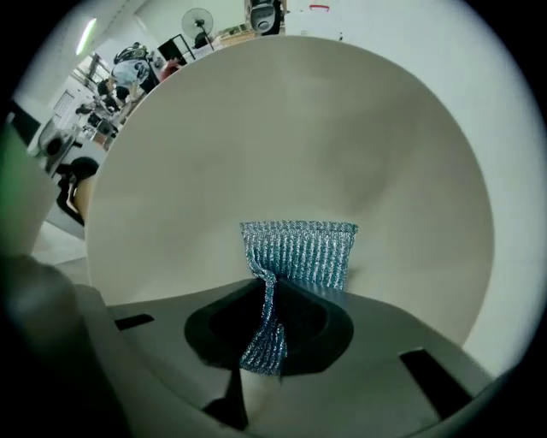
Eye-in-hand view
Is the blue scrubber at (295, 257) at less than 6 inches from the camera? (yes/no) yes
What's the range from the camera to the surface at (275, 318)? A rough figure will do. Estimated at 9 centimeters.
